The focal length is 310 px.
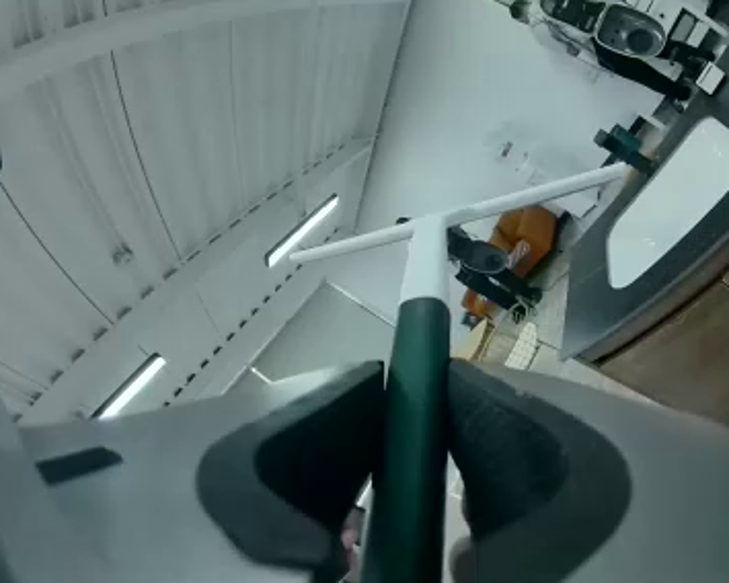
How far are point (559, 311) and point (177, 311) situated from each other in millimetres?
3335

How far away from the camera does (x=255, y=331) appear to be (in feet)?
14.159

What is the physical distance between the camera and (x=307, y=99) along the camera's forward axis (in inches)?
91.80

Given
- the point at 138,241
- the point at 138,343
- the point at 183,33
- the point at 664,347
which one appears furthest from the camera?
the point at 138,343

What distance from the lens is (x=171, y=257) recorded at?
2.236 meters

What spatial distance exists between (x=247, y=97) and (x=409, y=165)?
2.371m

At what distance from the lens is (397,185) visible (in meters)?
4.053

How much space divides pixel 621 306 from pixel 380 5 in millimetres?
3173

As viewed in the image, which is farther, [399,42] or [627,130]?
[399,42]

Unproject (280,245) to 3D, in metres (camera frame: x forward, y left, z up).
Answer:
(2.929, 0.806, 0.419)

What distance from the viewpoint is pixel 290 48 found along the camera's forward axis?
1.782 meters

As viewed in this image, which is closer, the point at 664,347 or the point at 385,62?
the point at 664,347

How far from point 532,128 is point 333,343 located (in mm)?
3827

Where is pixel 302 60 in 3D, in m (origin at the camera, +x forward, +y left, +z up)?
(1.959, 0.543, 1.734)

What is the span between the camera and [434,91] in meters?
2.799

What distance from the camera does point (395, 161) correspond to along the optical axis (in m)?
3.769

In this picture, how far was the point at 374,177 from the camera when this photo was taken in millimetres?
4163
